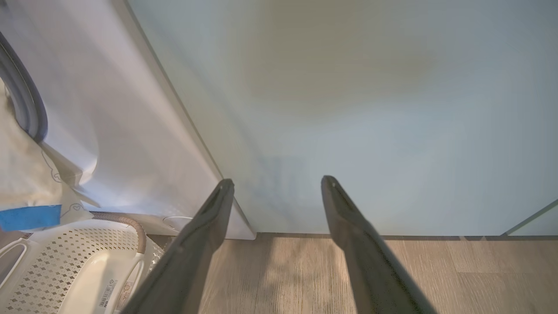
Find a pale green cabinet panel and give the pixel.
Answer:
[348,108]

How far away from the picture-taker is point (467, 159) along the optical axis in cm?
20.2

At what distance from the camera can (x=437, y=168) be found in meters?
0.215

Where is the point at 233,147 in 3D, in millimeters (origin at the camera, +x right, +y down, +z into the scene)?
(-46, -11, 211)

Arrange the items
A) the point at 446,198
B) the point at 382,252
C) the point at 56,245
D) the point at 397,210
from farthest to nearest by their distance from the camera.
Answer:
1. the point at 56,245
2. the point at 397,210
3. the point at 446,198
4. the point at 382,252

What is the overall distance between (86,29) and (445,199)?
0.387 metres

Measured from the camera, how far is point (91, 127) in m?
0.203

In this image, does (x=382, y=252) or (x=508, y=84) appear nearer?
(x=382, y=252)

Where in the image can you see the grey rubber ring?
(26, 105)

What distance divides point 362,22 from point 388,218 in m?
0.282

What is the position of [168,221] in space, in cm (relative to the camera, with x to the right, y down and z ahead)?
(-20.6, 11.7, 38.7)

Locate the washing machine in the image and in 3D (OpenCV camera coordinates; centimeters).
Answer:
(108, 108), at (-15.2, -4.4, 18.2)

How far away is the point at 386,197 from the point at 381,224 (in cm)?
8.9

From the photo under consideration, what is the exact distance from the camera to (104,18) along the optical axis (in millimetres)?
125

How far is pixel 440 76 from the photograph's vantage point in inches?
5.49

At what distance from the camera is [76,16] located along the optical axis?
123 millimetres

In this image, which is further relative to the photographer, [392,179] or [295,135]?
[392,179]

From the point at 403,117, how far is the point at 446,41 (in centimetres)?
6.0

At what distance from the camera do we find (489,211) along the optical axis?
0.917 ft

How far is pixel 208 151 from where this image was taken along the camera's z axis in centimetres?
22.4
